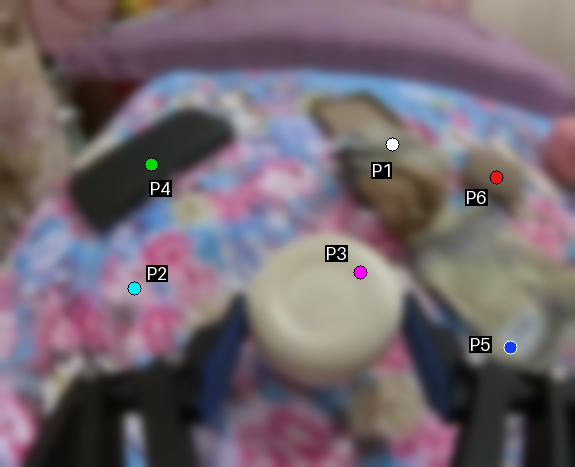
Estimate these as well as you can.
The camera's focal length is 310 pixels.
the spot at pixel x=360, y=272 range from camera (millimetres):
108
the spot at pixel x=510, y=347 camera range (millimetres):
126
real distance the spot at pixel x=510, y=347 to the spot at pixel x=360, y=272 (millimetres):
107
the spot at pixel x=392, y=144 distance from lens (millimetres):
210
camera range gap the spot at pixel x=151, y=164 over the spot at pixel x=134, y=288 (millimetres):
60
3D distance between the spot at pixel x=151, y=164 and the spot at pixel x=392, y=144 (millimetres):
190
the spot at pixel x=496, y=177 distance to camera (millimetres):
198
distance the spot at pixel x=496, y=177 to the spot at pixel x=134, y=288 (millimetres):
271
